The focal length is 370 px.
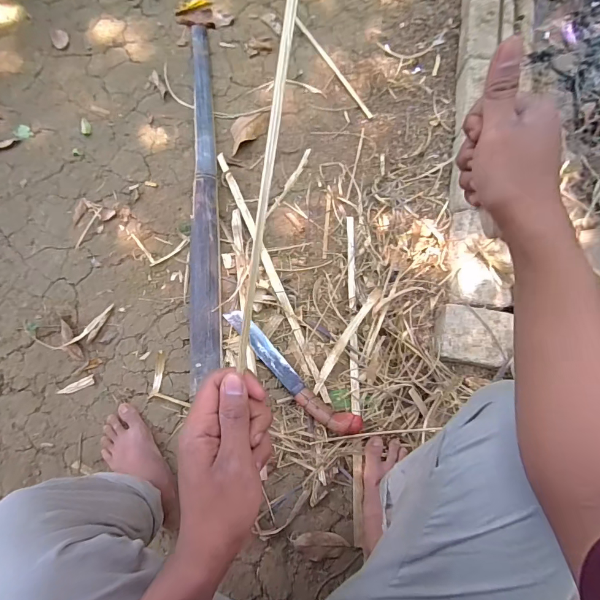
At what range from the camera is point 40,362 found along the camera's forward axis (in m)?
0.750

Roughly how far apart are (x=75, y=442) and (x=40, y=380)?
0.158 metres

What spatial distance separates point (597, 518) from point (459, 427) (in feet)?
0.453

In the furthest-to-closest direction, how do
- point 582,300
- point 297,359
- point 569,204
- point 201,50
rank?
point 201,50
point 569,204
point 297,359
point 582,300

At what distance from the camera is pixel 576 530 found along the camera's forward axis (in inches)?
10.83

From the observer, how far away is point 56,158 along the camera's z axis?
97.0cm

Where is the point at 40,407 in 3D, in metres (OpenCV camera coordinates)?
(-0.541, 0.224, 0.711)

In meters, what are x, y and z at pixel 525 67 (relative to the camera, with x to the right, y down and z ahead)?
(0.551, -0.565, 1.066)

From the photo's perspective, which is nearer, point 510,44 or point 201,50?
point 510,44

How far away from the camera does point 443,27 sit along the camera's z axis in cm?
118.4

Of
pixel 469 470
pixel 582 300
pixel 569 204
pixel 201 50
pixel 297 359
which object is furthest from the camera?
pixel 201 50

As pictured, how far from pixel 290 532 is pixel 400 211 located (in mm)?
720

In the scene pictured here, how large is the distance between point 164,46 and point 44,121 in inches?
15.87

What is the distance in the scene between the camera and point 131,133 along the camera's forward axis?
3.306ft

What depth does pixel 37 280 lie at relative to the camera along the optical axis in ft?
2.706

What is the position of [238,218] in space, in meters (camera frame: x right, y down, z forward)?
(-0.145, -0.180, 0.877)

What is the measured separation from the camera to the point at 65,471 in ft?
2.201

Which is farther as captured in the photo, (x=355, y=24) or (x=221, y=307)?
(x=355, y=24)

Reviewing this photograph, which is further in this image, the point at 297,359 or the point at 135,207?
the point at 135,207

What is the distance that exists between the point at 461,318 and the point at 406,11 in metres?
0.978

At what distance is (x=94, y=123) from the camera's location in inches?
40.12

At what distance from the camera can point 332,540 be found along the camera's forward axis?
0.633 metres

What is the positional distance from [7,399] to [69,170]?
587 mm
